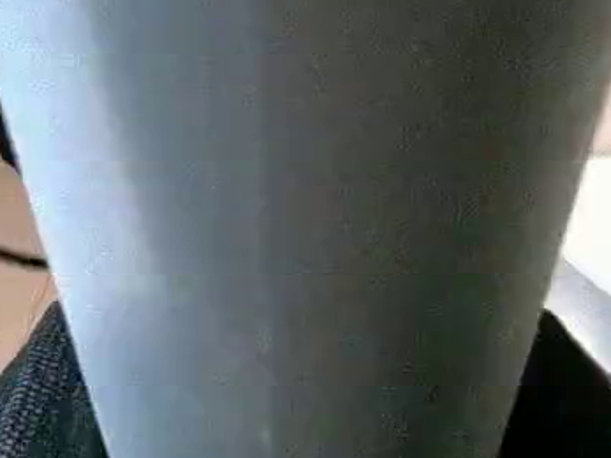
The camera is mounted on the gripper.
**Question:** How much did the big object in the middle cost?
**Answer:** I can't tell its price from the photo.

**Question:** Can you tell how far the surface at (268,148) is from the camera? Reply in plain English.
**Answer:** Around 4.3 centimetres.

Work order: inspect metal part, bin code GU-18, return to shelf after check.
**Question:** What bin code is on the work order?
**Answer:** The bin code is GU-18.

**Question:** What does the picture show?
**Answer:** A smooth grey, metallic-looking tapered object fills most of the view, with dark textured material at the lower left, black at the lower right, and tan and white areas behind it.

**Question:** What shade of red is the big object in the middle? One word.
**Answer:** Grey

